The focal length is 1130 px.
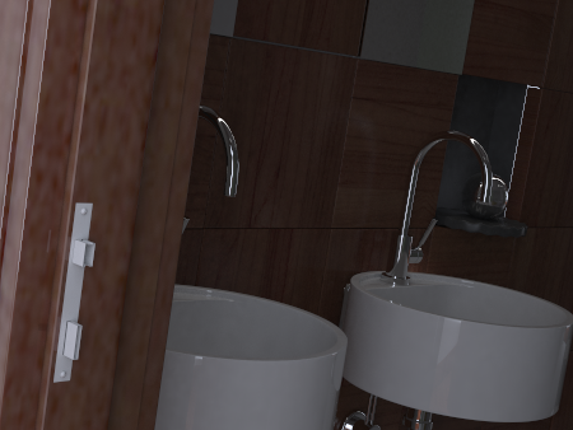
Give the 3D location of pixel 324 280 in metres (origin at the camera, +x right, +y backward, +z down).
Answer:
(0.07, -2.11, 0.12)

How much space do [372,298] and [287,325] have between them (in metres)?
0.24

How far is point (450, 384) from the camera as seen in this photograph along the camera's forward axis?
1892 mm

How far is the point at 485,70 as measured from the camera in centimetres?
234

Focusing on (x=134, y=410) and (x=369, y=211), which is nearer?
(x=134, y=410)

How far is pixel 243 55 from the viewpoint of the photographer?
186cm

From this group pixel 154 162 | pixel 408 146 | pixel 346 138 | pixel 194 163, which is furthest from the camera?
pixel 408 146

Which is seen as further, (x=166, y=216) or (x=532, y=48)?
(x=532, y=48)

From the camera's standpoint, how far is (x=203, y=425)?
144 cm

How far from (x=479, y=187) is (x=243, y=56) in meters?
0.73

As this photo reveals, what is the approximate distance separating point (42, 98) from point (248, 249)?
1.17m

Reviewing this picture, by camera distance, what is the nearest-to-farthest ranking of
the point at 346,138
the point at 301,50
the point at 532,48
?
the point at 301,50 → the point at 346,138 → the point at 532,48

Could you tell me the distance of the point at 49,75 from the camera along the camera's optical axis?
801 millimetres

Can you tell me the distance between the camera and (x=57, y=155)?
0.82 metres

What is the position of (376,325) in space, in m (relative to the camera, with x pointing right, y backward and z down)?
(0.16, -1.96, 0.19)

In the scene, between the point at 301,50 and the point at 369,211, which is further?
the point at 369,211

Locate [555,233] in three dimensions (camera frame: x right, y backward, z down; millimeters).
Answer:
(640, -2676, 44)

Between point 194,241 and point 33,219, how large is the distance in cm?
105

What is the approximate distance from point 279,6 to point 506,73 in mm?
701

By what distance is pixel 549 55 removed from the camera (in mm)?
2502

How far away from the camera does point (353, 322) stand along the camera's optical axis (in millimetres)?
2018

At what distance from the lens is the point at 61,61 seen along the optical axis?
81cm

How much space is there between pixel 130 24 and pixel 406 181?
1380 millimetres
